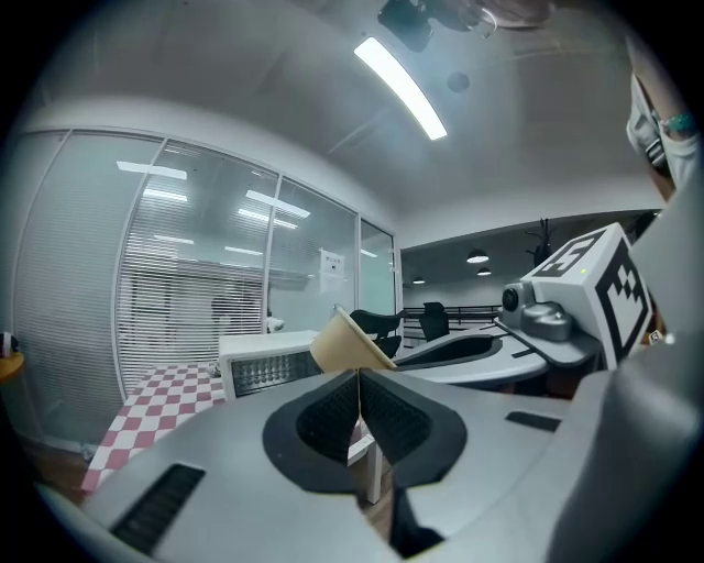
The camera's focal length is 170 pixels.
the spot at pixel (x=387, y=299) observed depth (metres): 2.43
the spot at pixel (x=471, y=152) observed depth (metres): 1.68
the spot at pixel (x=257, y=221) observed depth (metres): 1.20
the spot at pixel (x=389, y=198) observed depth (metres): 2.67
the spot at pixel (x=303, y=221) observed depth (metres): 1.50
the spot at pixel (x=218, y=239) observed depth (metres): 0.98
